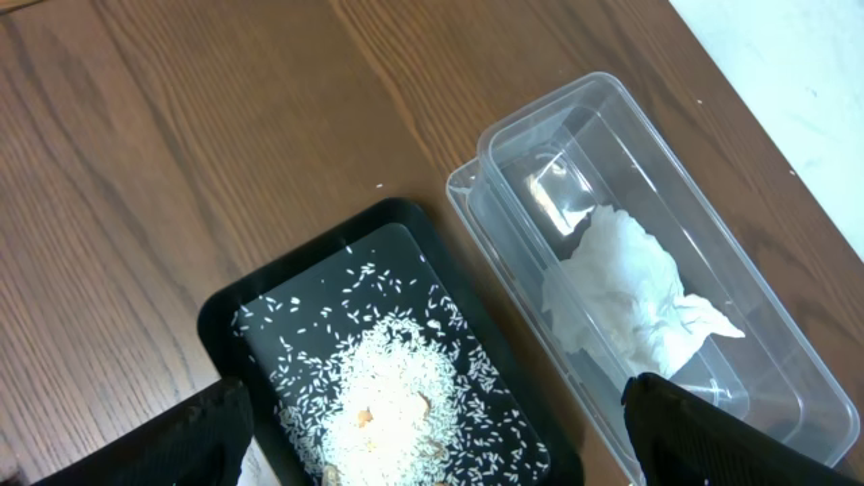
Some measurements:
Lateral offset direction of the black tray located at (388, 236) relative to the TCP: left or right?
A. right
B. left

B. left

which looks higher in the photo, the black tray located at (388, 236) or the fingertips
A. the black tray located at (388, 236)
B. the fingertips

A. the black tray located at (388, 236)

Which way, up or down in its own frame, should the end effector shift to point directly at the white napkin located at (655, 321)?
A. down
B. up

A. down

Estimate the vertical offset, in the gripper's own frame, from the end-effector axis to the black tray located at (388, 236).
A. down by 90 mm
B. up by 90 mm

A. down by 90 mm

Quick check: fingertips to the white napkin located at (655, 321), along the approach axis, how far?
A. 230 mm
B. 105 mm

A. 230 mm

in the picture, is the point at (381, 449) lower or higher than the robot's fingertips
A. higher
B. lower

B. lower

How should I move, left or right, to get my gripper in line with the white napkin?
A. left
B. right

B. right

